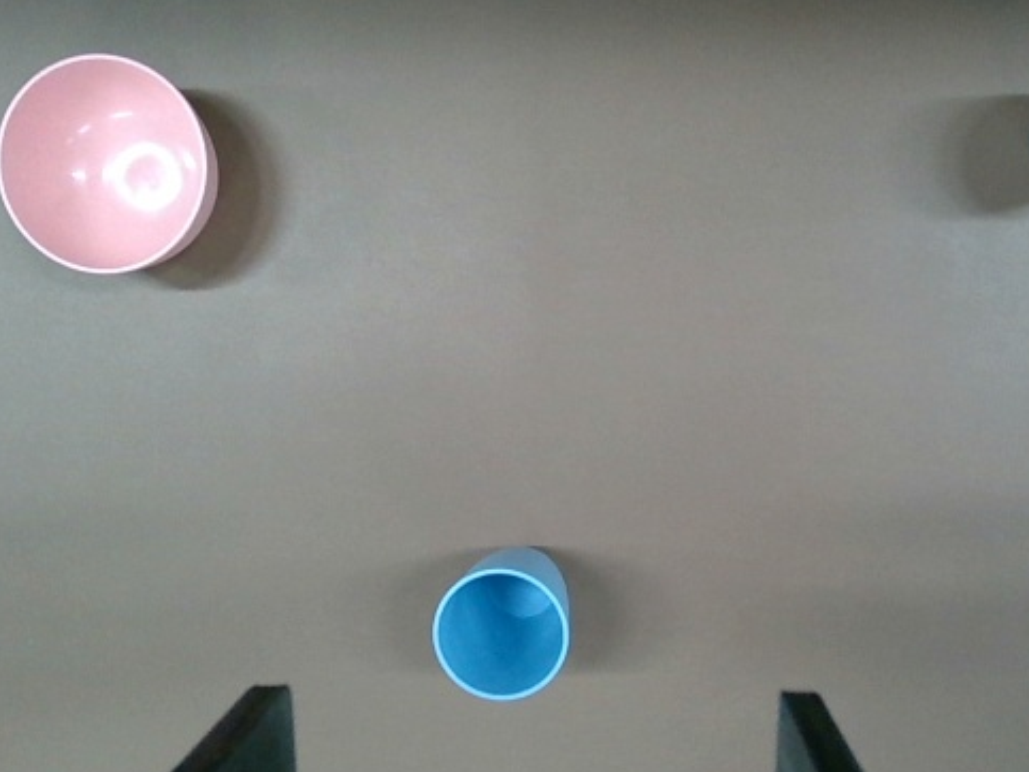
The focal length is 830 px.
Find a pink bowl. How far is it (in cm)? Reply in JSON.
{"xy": [103, 163], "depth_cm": 54.8}
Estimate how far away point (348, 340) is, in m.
0.570
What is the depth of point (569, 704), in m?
0.588
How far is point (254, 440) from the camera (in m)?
0.578
